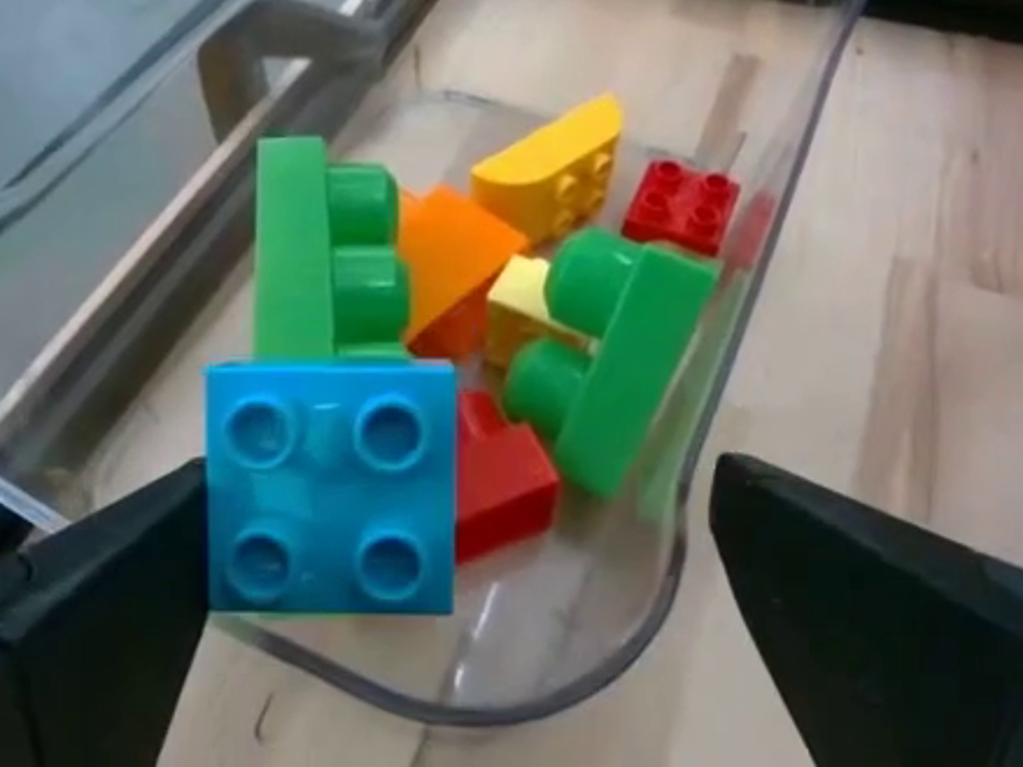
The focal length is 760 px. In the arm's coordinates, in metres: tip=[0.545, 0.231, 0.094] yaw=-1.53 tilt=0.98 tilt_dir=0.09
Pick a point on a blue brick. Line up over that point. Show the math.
Blue brick: pixel (332, 490)
Where the gripper would land: (475, 486)
Offset right in the picture ≈ -0.018 m
Offset up in the picture ≈ -0.005 m
Picture right, in the arm's axes = (cos(yaw), sin(yaw)) = (cos(-1.53), sin(-1.53)) = (0.041, -0.999)
Picture up, in the arm's axes = (-sin(yaw), cos(yaw)) = (0.999, 0.041)
Move = offset right × picture right + offset up × picture up = -0.018 × (0.041, -0.999) + (-0.005) × (0.999, 0.041) = (-0.006, 0.018) m
New position = tip + move = (0.545, 0.231) + (-0.006, 0.018) = (0.539, 0.249) m
Distance to move = √((-0.006)² + 0.018²) = 0.019 m
Lined up to begin with (within 0.02 m)? 0.019 < 0.02, so yes
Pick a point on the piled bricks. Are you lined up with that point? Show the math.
Piled bricks: pixel (551, 299)
Where the gripper would land: (475, 486)
Offset right in the picture ≈ 0.023 m
Offset up in the picture ≈ 0.076 m
Picture right, in the arm's axes = (cos(yaw), sin(yaw)) = (cos(-1.53), sin(-1.53)) = (0.041, -0.999)
Picture up, in the arm's axes = (-sin(yaw), cos(yaw)) = (0.999, 0.041)
Move = offset right × picture right + offset up × picture up = 0.023 × (0.041, -0.999) + 0.076 × (0.999, 0.041) = (0.077, -0.020) m
New position = tip + move = (0.545, 0.231) + (0.077, -0.020) = (0.622, 0.211) m
Distance to move = √(0.077² + (-0.020)²) = 0.080 m
Lined up (within 0.02 m)? 0.080 ≥ 0.02, so no
